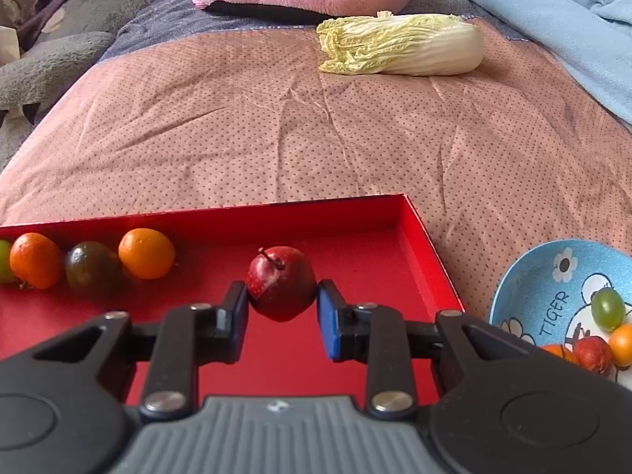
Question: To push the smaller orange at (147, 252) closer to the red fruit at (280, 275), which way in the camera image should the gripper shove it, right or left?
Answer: right

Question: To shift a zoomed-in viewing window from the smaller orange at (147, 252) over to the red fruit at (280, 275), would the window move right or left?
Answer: right

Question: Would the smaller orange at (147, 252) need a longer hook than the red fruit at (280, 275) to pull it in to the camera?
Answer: yes

